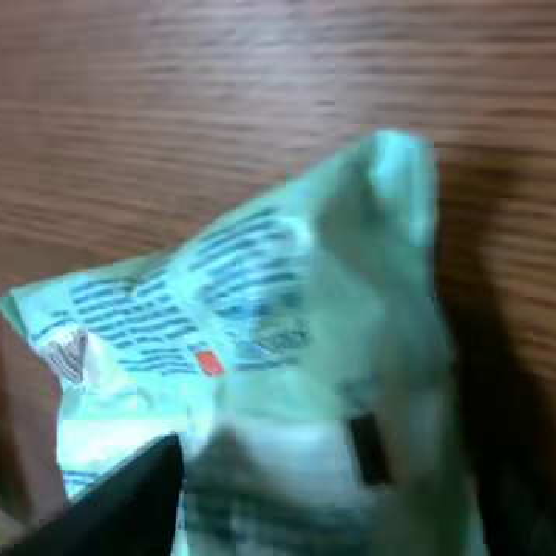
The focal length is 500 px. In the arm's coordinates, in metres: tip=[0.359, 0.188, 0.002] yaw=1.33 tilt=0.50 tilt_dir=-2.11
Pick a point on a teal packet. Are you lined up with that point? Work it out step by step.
Teal packet: pixel (250, 342)
Spot straight below the gripper: (329, 460)
Error right in the image ≈ -0.006 m
Error up in the image ≈ 0.028 m
Image right, in the arm's axes = (cos(yaw), sin(yaw)) = (cos(1.33), sin(1.33)) = (0.238, 0.971)
Image up, in the arm's axes = (-sin(yaw), cos(yaw)) = (-0.971, 0.238)
Move = error right × image right + error up × image up = -0.006 × (0.238, 0.971) + 0.028 × (-0.971, 0.238) = (-0.029, 0.001) m
Goal = tip + move = (0.359, 0.188) + (-0.029, 0.001) = (0.330, 0.189) m
Length of the move = √((-0.029)² + 0.001²) = 0.029 m
Lined up (within 0.02 m)? 0.029 ≥ 0.02, so no
